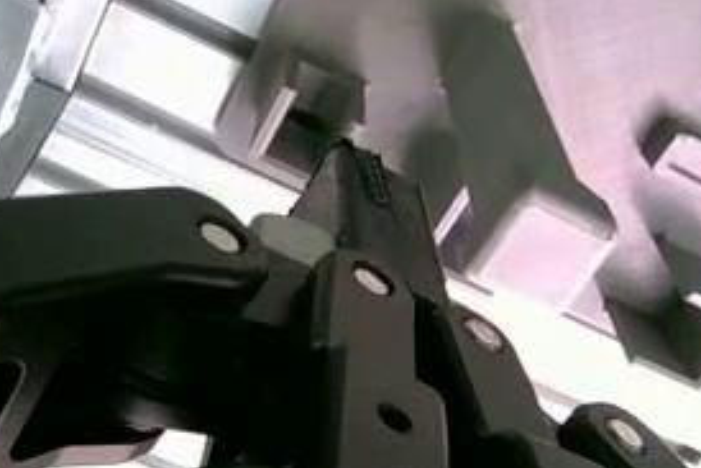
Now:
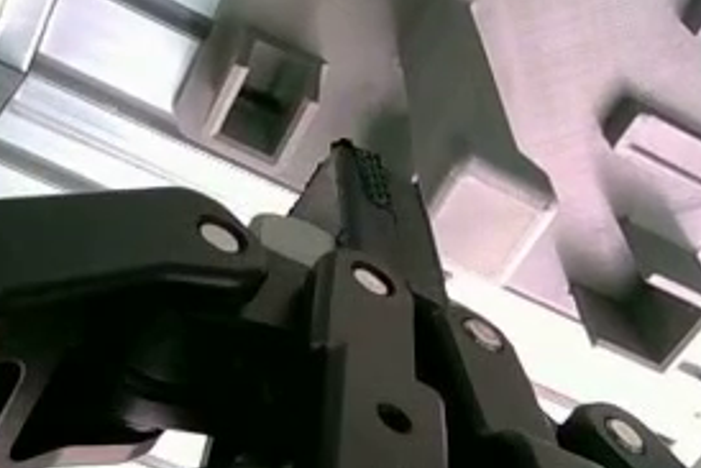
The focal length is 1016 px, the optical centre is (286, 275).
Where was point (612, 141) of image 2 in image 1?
[651, 161]
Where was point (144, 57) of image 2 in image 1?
[190, 78]
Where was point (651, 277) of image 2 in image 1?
[690, 296]
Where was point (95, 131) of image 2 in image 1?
[139, 151]
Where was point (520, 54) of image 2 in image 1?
[561, 75]
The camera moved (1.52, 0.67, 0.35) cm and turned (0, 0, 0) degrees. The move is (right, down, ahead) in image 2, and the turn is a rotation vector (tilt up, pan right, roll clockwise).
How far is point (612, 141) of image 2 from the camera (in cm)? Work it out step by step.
Same point in image 1: (651, 161)
Lens distortion: small
Corrected for the turn = (651, 161) rotated by (0, 0, 0) degrees = (651, 161)
Disparity in x = 651 − 612 = 39 px
Pixels from centre = 651 − 286 = 365 px
Depth = (focal length × move right − pixels from centre × move ahead) ÷ disparity = (1016 × 1.52 − 365 × 0.35) ÷ 39 = (1544.32 − 127.75) ÷ 39 = 1416.57 ÷ 39 = 36.3 cm
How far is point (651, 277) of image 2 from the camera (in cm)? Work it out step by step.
Same point in image 1: (690, 296)
Lens distortion: small
Corrected for the turn = (690, 296) rotated by (0, 0, 0) degrees = (690, 296)
Disparity in x = 690 − 651 = 39 px
Pixels from centre = 690 − 286 = 404 px
Depth = (focal length × move right − pixels from centre × move ahead) ÷ disparity = (1016 × 1.52 − 404 × 0.35) ÷ 39 = (1544.32 − 141.4) ÷ 39 = 1402.92 ÷ 39 = 36.0 cm
